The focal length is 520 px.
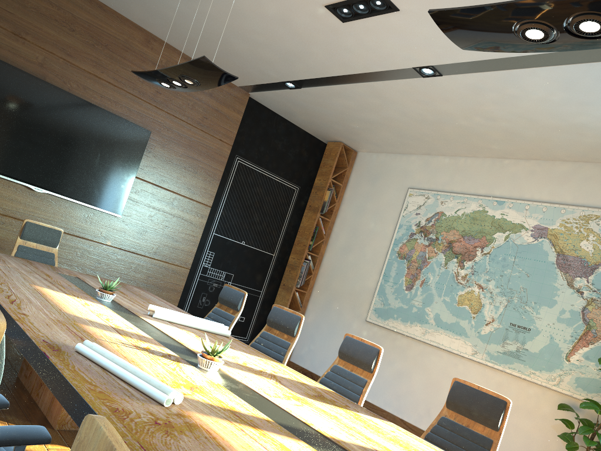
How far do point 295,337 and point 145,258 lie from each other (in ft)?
10.8

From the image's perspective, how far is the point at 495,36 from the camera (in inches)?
80.7

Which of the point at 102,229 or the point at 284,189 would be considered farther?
the point at 284,189

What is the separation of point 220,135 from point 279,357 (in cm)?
403

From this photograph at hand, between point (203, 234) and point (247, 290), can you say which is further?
point (247, 290)

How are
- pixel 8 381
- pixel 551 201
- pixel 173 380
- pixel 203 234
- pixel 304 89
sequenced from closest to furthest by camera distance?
pixel 173 380, pixel 8 381, pixel 551 201, pixel 304 89, pixel 203 234

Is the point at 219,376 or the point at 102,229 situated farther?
the point at 102,229

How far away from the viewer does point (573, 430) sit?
5350 millimetres

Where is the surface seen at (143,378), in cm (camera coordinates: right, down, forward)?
(-61, 50, 203)

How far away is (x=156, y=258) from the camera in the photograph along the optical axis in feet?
23.1

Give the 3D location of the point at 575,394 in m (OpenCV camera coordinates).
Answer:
(2.86, 1.51, 5.41)

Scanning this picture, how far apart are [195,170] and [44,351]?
5317 millimetres

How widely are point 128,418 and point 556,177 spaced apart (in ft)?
19.5

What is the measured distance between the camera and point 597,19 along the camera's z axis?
172cm

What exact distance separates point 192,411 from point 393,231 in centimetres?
607

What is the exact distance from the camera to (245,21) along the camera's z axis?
17.4 feet

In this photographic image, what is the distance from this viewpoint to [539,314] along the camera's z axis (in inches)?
232

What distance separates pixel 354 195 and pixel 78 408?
7.06 meters

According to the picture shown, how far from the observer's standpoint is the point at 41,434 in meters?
1.63

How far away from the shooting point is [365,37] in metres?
4.82

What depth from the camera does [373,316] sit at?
750cm

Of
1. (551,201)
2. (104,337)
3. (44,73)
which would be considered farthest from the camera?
(551,201)

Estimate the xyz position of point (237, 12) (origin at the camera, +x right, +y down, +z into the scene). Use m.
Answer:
(-0.62, -2.35, 5.17)
